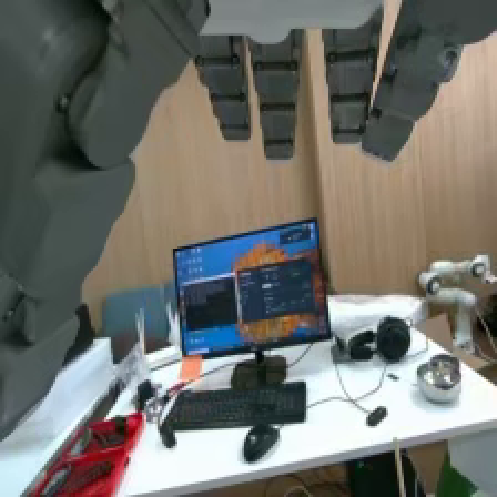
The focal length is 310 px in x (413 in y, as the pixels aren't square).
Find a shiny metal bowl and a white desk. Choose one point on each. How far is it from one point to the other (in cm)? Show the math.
Shiny metal bowl: at (440, 380), depth ≈ 81.0 cm
White desk: at (331, 444), depth ≈ 75.0 cm
Gap across the image ≈ 32.4 cm
Depth gap = 81.0 - 75.0 = 6.0 cm
Straight-line distance = sqrt(gap across the image^2 + depth gap^2) = sqrt(32.4^2 + 6.0^2) = 33.0 cm
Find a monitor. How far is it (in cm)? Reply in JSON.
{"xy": [258, 287], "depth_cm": 110.2}
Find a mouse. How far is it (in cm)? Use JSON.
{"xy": [260, 442], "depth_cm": 76.2}
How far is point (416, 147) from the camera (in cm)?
256.0
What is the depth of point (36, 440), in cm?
100.5
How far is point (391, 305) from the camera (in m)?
1.180
